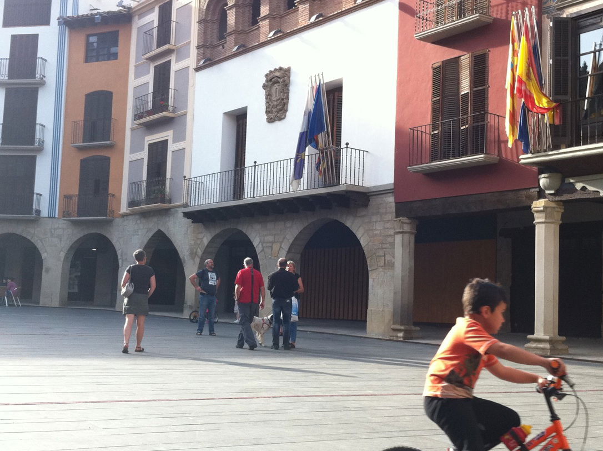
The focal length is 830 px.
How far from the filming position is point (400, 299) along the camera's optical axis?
1905 cm

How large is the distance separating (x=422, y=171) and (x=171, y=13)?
49.1 ft

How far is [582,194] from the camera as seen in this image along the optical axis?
15.3 m

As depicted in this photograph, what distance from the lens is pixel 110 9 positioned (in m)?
35.0

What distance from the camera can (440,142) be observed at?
18.3 meters

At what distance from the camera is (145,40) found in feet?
102

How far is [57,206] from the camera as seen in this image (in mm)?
33456

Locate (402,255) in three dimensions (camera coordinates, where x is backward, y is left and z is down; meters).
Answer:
(-19.26, -2.34, 0.70)

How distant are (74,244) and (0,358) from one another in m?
22.8

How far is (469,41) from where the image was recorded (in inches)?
709

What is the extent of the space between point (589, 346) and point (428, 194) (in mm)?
4673

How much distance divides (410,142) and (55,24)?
21.1m

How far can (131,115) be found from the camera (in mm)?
31582

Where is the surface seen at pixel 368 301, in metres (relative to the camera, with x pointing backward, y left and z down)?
(-21.77, -1.76, 2.01)

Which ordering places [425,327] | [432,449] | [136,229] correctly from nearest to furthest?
1. [432,449]
2. [425,327]
3. [136,229]

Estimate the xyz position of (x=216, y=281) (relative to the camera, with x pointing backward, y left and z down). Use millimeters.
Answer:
(-17814, 1839, 1214)

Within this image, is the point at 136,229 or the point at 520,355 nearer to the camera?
the point at 520,355

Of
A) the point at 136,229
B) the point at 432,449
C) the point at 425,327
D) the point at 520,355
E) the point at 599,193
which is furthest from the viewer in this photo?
the point at 136,229

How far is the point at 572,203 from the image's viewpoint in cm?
1777

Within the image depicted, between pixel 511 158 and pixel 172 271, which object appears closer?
pixel 511 158

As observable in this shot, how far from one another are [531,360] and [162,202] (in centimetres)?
2541

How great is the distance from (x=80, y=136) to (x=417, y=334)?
18.9m

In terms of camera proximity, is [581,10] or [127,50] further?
[127,50]
